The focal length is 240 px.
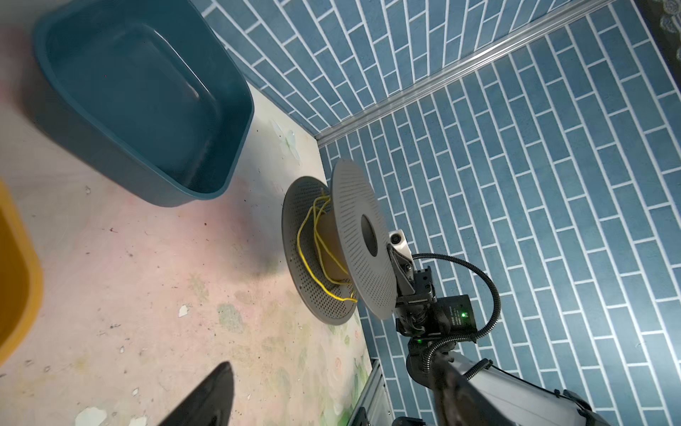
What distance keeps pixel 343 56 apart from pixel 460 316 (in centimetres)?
57.3

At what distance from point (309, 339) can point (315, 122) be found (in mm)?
616

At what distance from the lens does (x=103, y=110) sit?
239 mm

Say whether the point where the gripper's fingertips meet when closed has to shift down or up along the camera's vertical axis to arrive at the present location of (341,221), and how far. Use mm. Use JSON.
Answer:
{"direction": "up", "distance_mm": 61}

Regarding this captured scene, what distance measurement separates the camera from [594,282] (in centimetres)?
57.1

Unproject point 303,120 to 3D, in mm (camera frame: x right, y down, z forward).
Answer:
(-88, -329, 754)

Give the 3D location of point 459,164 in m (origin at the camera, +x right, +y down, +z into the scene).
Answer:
(0.374, -0.184, 0.696)

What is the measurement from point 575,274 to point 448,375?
2.482 ft

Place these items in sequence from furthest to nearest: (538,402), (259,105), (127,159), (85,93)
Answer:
(259,105) > (538,402) > (85,93) > (127,159)

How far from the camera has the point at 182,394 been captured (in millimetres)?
239

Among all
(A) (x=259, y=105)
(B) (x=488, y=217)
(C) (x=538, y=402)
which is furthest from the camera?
(B) (x=488, y=217)

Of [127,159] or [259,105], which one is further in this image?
[259,105]

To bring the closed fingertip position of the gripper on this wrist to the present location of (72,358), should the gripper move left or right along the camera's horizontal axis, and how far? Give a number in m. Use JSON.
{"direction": "left", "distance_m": 0.194}

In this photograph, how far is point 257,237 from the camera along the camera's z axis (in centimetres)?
40.4

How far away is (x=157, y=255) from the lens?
252mm

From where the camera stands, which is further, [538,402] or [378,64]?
[378,64]

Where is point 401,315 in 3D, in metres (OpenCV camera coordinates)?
(0.127, 0.141, 0.432)

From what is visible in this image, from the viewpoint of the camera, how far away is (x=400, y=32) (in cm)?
53.6

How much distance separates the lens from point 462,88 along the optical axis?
698 mm

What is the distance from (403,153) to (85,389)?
2.602ft

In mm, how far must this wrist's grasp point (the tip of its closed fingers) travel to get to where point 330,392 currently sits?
461

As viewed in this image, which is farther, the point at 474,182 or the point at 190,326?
the point at 474,182

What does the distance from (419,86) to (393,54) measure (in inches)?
6.93

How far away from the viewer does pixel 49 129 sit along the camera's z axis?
18.8 centimetres

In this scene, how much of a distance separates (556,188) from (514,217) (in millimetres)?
110

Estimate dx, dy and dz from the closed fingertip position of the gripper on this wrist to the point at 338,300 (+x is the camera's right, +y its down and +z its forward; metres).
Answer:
(0.010, 0.030, 0.211)

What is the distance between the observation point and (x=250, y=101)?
1.225 feet
